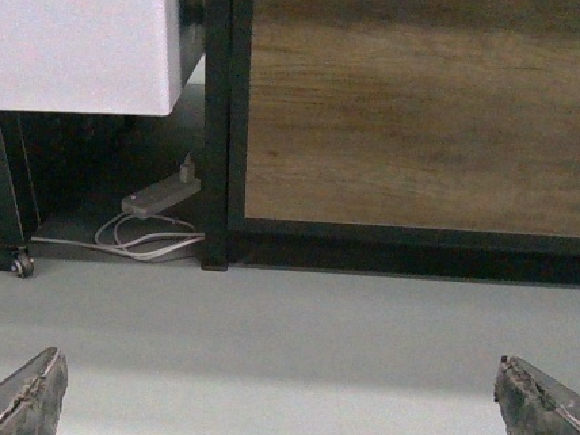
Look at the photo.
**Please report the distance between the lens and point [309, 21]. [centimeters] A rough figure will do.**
About 85 centimeters

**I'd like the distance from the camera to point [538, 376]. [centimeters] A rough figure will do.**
About 9 centimeters

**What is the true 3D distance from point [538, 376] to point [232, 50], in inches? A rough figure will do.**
About 33 inches

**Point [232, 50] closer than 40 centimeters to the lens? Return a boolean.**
False

